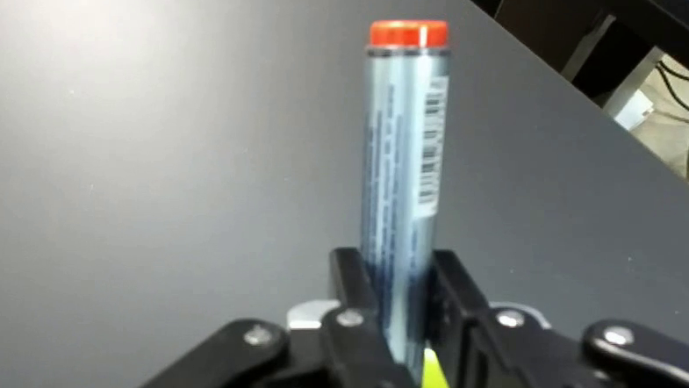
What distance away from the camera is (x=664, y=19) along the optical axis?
428mm

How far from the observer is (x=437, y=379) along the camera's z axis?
8.46 inches

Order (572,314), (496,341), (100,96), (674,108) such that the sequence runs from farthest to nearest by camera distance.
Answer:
(674,108), (100,96), (572,314), (496,341)

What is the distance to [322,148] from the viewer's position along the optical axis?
1.168 ft

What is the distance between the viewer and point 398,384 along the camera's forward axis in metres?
0.099

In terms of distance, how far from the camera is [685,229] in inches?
13.94

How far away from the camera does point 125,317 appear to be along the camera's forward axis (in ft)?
0.987

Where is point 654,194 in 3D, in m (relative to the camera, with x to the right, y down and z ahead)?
(0.164, 0.001, 0.362)

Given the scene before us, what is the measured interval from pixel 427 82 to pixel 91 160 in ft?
0.809

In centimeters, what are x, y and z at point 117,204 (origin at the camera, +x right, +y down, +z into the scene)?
(-12.0, 0.5, 32.9)

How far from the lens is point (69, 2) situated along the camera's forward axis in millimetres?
388

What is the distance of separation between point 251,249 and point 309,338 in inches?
7.85

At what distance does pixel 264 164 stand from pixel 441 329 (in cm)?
20.9

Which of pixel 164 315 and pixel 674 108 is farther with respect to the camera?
pixel 674 108

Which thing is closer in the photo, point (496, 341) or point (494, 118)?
point (496, 341)

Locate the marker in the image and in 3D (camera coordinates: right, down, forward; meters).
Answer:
(405, 164), at (0.014, -0.007, 0.152)

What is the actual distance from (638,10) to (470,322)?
371mm

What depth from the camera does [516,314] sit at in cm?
13.3
